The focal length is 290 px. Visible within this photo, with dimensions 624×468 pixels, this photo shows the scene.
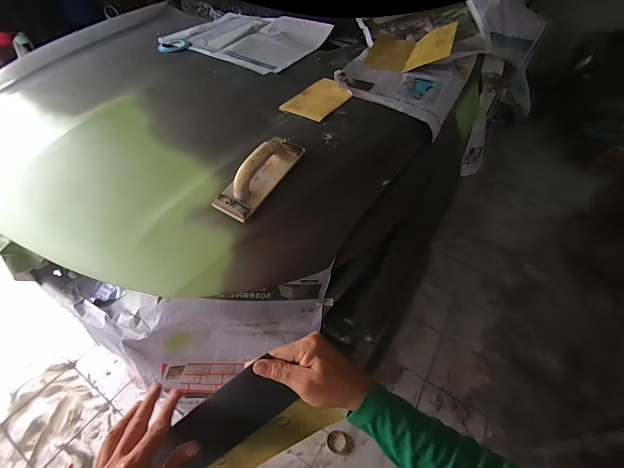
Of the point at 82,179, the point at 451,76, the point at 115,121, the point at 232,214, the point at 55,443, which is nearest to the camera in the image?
the point at 232,214

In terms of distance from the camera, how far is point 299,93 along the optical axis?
2.920 feet

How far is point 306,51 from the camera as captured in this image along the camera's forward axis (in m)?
1.102

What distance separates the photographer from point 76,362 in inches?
58.71

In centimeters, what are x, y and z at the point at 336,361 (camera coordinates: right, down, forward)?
(2.9, 15.0, 34.5)

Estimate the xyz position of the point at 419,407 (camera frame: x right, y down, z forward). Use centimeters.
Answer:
(54.3, 88.2, 148.4)

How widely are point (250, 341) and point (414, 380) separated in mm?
1193

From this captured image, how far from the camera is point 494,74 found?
1224 millimetres

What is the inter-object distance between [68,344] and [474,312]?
2.265 m

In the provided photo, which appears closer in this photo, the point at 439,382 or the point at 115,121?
the point at 115,121

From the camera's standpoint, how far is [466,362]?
5.349 ft

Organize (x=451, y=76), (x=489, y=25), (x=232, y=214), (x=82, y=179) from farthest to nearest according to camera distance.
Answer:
(x=489, y=25) > (x=451, y=76) > (x=82, y=179) > (x=232, y=214)

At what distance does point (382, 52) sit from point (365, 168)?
0.655 m

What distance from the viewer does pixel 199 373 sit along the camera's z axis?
0.727m

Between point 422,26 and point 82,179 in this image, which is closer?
point 82,179

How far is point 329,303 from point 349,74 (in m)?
0.718

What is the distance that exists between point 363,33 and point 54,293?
1385 millimetres

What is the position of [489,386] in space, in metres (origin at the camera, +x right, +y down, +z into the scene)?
(0.933, 0.803, 1.533)

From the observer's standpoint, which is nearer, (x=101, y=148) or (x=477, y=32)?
(x=101, y=148)

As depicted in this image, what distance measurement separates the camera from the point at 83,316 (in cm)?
72.8

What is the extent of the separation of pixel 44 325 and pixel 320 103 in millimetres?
1861

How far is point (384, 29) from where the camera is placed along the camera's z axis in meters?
1.186

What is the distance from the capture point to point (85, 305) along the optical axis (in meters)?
0.740
